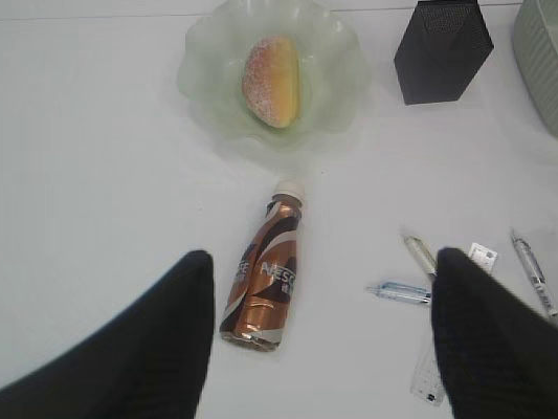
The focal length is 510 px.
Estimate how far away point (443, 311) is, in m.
0.110
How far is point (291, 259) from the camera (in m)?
0.497
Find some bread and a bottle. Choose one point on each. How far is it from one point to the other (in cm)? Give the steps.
Bread: pixel (272, 91), depth ≈ 56.8 cm
Bottle: pixel (258, 303), depth ≈ 46.2 cm
Offset in the image plane ≈ 20.2 cm
Depth offset = 56.8 - 46.2 = 10.6 cm
Distance = √(offset in the image plane² + depth offset²) = √(20.2² + 10.6²) = 22.8 cm
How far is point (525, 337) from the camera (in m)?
0.081
